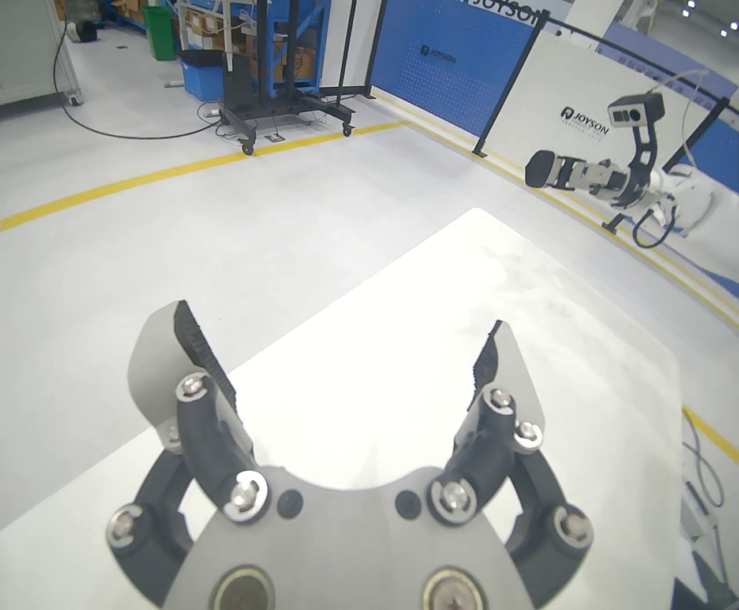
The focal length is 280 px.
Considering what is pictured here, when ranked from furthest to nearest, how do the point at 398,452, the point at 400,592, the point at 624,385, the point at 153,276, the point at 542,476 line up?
the point at 153,276
the point at 624,385
the point at 398,452
the point at 542,476
the point at 400,592

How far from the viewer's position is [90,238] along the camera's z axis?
3.752 feet

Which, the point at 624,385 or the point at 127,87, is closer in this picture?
the point at 624,385

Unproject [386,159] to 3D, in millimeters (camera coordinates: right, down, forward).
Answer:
(275, -1231, 2232)

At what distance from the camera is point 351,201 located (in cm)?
173.7

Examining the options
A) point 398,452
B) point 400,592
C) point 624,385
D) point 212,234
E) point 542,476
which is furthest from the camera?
point 212,234

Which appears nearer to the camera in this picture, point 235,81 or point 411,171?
point 235,81

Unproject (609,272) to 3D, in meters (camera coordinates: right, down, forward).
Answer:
(1.910, -0.279, 1.954)

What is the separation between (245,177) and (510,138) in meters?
2.505

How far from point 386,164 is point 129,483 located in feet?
7.805

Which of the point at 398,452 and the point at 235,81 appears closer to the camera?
the point at 398,452

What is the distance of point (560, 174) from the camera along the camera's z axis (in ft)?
1.417

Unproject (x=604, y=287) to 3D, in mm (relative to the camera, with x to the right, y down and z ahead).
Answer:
(1720, -154, 1807)

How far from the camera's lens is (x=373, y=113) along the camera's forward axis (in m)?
2.888

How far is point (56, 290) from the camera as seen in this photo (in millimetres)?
965

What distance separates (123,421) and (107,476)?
720 millimetres

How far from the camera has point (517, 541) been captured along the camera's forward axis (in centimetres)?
6.9

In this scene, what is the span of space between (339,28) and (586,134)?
8.000 ft

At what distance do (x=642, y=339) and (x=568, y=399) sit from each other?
0.339 meters

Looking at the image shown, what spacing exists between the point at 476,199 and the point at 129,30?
17.012ft

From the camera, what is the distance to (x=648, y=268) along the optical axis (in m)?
2.166

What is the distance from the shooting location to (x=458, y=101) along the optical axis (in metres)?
2.674

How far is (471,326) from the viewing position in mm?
463
